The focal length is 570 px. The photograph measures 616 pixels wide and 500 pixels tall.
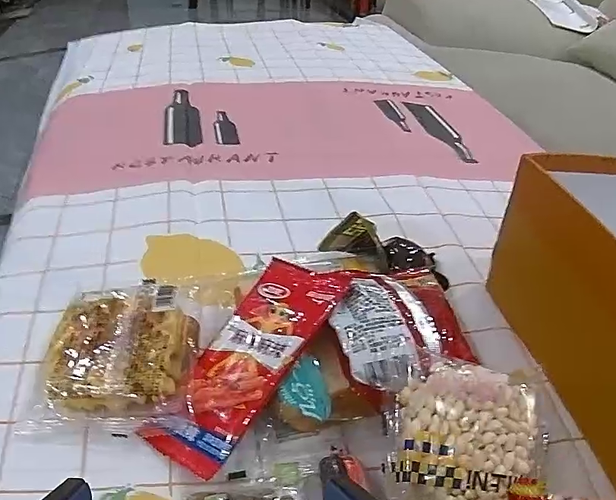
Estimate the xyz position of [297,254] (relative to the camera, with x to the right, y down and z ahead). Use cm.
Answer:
(-0.8, 0.3, 43.4)

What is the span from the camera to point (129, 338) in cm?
30.8

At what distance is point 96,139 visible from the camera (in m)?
0.59

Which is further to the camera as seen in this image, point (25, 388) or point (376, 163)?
point (376, 163)

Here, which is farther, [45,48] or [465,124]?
[45,48]

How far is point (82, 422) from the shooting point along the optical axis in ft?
0.96

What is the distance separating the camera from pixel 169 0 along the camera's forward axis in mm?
3357

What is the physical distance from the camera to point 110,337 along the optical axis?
1.016 feet

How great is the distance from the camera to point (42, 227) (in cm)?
45.0

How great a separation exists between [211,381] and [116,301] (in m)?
0.08

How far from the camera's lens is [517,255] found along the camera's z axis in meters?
0.38

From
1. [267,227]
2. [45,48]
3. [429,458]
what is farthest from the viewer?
[45,48]

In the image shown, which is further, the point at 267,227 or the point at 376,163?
the point at 376,163

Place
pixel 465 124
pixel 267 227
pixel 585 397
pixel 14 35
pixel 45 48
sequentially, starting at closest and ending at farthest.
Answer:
pixel 585 397, pixel 267 227, pixel 465 124, pixel 45 48, pixel 14 35

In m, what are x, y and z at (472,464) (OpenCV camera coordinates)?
(0.083, 0.099, 0.252)

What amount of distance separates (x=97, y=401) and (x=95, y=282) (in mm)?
135

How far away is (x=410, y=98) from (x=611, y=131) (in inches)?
12.82

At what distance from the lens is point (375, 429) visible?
307 millimetres

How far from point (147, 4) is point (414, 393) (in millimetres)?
3564

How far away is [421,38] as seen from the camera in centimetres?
117.0

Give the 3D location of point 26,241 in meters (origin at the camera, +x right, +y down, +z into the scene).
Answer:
(-0.231, -0.013, 0.433)

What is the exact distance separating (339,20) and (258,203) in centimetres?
279.5

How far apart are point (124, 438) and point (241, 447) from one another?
0.07 meters
